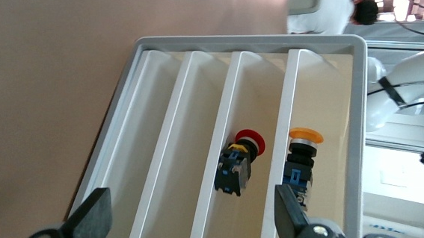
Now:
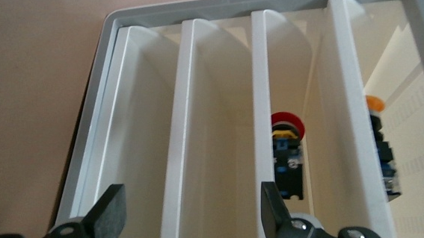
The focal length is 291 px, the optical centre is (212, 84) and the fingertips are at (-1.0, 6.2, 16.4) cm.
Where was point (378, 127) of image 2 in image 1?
[312, 155]
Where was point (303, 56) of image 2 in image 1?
[278, 86]
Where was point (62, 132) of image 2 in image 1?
[92, 126]
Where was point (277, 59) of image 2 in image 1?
[255, 86]
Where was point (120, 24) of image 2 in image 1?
[144, 47]
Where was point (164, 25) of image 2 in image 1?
[176, 51]
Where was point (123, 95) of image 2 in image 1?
[140, 100]
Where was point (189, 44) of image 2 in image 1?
[185, 71]
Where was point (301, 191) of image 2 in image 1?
[239, 190]
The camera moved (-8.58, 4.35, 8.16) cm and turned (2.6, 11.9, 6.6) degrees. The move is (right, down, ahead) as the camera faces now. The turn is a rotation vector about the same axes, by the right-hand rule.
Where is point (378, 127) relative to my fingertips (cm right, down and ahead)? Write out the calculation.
Match in image 1: (312, 155)
Lens distortion: small
Corrected for the turn = (312, 155) rotated by (-2.6, -11.9, -6.6) degrees = (257, 157)
Parallax in x = 257 - 378 = -121 px
Pixels from centre = 257 - 212 = 45 px
Depth = (focal length · move right - pixels from centre · move ahead) / parallax = (291 · (-8.58) - 45 · 8.16) / (-121) = (-2496.78 - 367.2) / (-121) = -2863.98 / (-121) = 23.7 cm
Right of the camera ≈ 13.7 cm
Down from the camera ≈ 3.6 cm
From the fingertips = (right, down, depth) - fingertips = (13.7, 3.6, 23.7) - (-1.0, 6.2, 16.4) = (14.7, -2.6, 7.3) cm
Between the fingers? no
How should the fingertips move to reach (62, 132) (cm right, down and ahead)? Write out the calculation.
Match in image 1: (92, 126)
Lens distortion: small
Corrected for the turn = (92, 126) rotated by (-2.6, -11.9, -6.6) degrees = (19, 164)
Parallax in x = 19 - 62 = -43 px
Pixels from centre = 19 - 212 = -193 px
Depth = (focal length · move right - pixels from centre · move ahead) / parallax = (291 · (-8.58) - (-193) · 8.16) / (-43) = (-2496.78 - (-1574.88)) / (-43) = -921.9 / (-43) = 21.4 cm
Right of the camera = (x - centre x) · depth / focal length = (62 - 212) · 21.4 / 291 = -11.0 cm
Down from the camera = (y - centre y) · depth / focal length = (132 - 84) · 21.4 / 291 = 3.5 cm
From the fingertips = (right, down, depth) - fingertips = (-11.0, 3.5, 21.4) - (-1.0, 6.2, 16.4) = (-10.0, -2.7, 5.0) cm
Between the fingers? no
